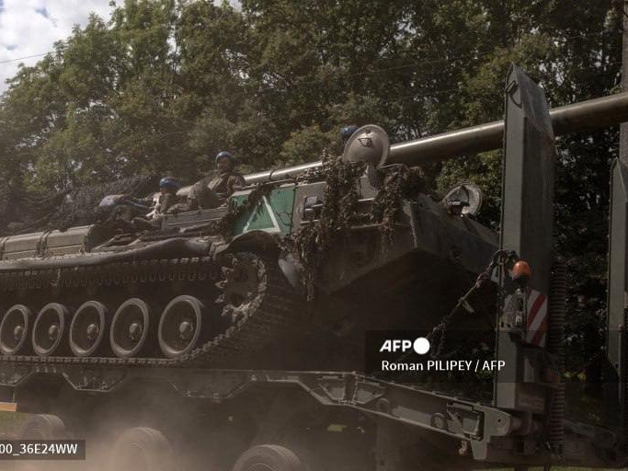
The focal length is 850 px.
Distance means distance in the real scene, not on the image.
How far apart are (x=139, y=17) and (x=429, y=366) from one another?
31479 millimetres

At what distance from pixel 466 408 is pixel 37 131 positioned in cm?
3412

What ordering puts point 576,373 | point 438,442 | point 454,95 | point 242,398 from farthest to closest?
point 454,95, point 576,373, point 242,398, point 438,442

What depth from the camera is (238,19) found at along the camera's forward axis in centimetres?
2634

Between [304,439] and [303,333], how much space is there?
53.5 inches

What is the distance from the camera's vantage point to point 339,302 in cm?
883

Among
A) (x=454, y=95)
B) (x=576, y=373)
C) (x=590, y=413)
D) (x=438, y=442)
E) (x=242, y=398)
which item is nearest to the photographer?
(x=438, y=442)

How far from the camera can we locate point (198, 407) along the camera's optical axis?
9391mm

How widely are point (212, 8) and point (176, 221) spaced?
17.5m

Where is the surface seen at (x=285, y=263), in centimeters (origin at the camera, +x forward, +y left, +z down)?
(860, 29, 28)

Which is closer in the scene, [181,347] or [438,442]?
[438,442]

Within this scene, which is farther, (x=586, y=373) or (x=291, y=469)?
(x=586, y=373)

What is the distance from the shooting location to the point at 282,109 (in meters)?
24.5

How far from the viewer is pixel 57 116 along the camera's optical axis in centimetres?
3755

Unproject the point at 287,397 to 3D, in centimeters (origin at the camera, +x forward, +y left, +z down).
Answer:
(844, 26, 161)

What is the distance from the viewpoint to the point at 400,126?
22.9 meters

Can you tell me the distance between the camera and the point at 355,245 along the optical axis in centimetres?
836

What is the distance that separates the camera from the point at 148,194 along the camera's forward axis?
13.6m

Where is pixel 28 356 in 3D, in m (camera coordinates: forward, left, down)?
(11.42, 3.81, 1.61)

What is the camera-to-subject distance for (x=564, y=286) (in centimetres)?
704

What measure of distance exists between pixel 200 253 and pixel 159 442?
2.07m

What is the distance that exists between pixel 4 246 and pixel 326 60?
14.5 metres
